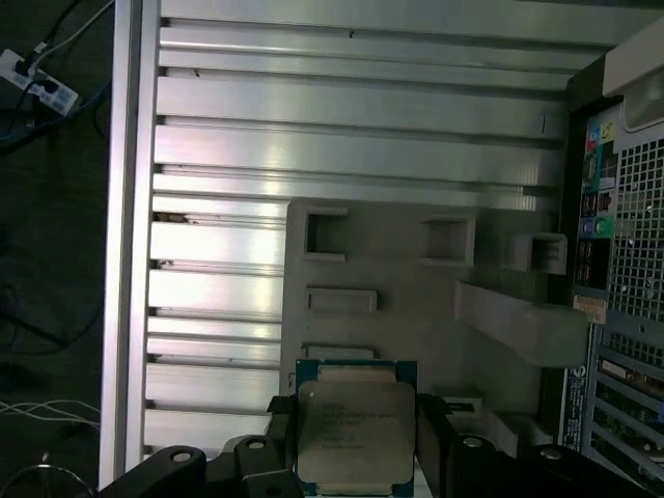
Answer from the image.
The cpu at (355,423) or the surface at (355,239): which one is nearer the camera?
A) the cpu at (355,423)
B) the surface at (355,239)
A
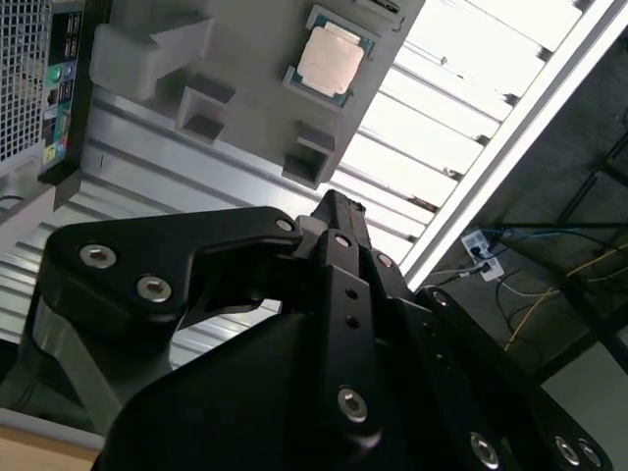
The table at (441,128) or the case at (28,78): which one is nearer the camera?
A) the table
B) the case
B
